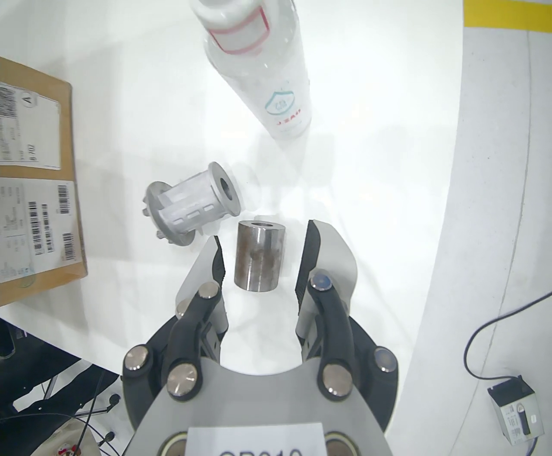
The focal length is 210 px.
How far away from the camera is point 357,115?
157mm

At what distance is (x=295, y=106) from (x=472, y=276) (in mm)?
935

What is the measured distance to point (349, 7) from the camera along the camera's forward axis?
14.5 cm

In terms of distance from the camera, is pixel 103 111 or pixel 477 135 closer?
pixel 103 111

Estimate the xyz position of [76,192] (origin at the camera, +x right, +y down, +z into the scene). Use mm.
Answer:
(-236, -40, 245)

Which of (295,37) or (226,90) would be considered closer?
(295,37)

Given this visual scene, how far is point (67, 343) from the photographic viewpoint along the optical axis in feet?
0.987

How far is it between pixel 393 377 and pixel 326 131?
160mm

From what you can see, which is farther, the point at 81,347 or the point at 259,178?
the point at 81,347

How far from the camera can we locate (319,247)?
0.096 metres

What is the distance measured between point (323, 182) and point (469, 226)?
0.814 metres

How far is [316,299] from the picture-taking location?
0.252ft

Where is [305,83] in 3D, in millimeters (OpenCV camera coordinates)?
(20, -79, 113)

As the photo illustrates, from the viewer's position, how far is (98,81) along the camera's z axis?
21.0cm

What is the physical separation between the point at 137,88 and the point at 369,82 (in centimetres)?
21.5

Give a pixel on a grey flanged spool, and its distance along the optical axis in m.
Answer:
[189, 207], 0.157 m

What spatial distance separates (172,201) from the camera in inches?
6.26

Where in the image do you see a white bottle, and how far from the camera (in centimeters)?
[263, 69], 7.9 centimeters

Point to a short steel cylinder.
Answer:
(259,257)

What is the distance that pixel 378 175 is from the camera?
16.1 centimetres
